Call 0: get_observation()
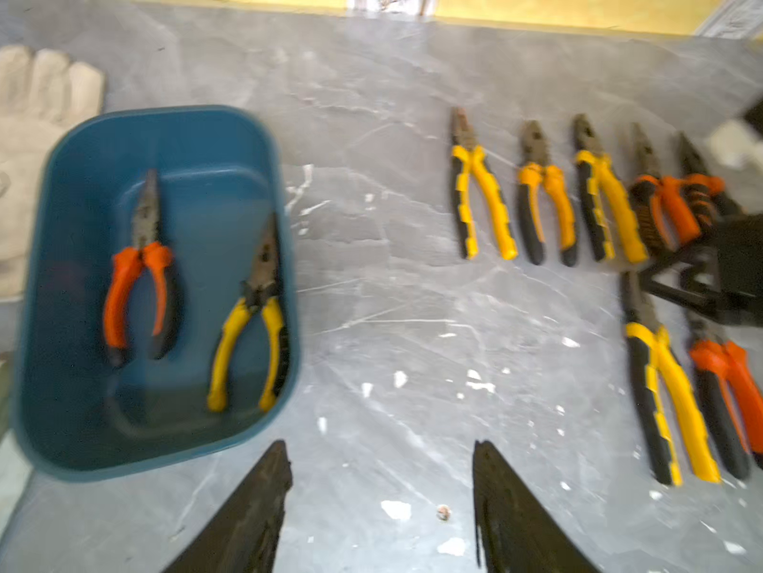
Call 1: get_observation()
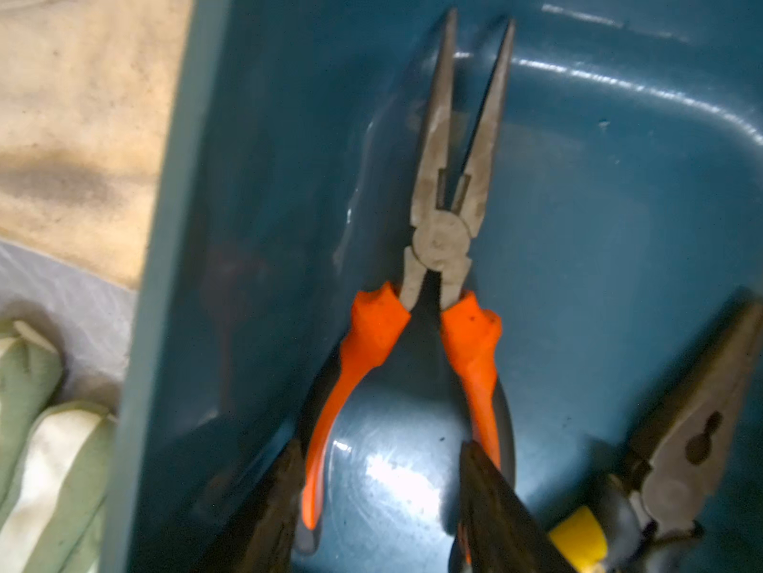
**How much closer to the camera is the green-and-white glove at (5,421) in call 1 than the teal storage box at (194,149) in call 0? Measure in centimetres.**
16.9 cm

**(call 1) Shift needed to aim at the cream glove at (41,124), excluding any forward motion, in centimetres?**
left by 11.7 cm; up by 8.2 cm

